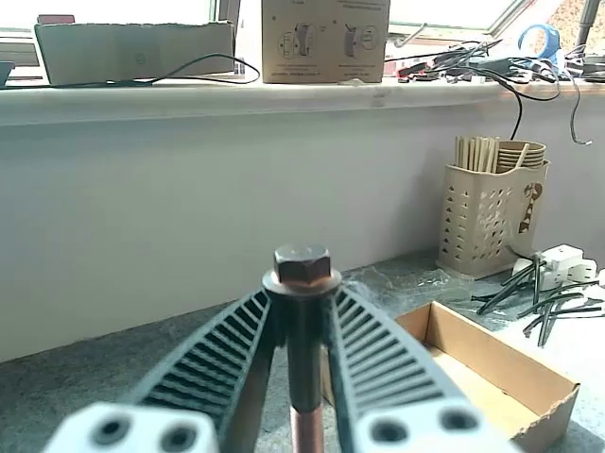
[request] Range to the point at x=330, y=110?
Options: 0.30 meters | 0.55 meters | 1.02 meters
[reply] 0.55 meters
[request] What is the Euclidean distance between the point at x=330, y=110 and the point at x=438, y=37?
Options: 0.56 meters | 0.81 meters | 1.17 meters | 1.70 meters
[reply] 0.81 meters
[request] Estimate how far from the lens the point at x=1, y=159 is.
Options: 0.22 meters | 0.39 meters | 0.07 meters | 0.12 meters
[reply] 0.39 meters
[request] In terms of distance from the camera, does the point at x=136, y=325 exceed the point at x=433, y=266?
Options: No | Yes
[reply] No
